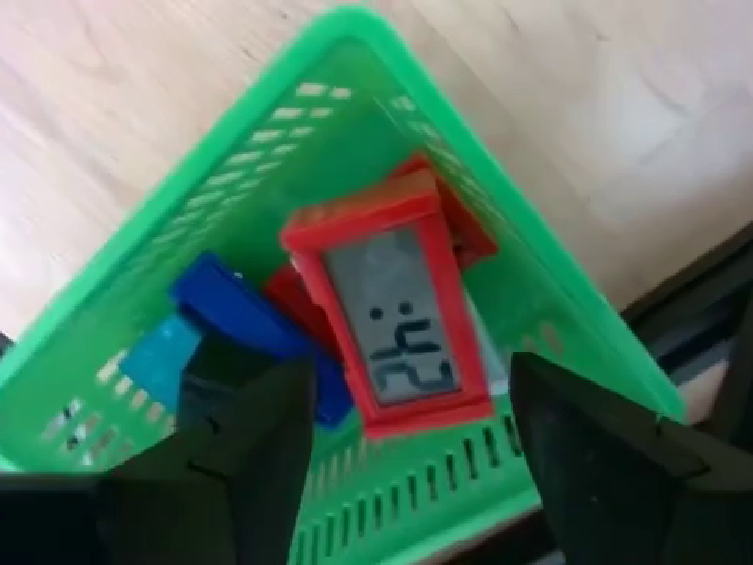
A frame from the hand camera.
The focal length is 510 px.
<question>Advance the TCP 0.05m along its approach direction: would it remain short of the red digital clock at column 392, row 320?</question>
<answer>Nope.</answer>
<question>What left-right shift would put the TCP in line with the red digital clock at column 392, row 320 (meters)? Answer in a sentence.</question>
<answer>The TCP must translate sideways to align with the red digital clock at column 392, row 320, by 0.004m left.</answer>
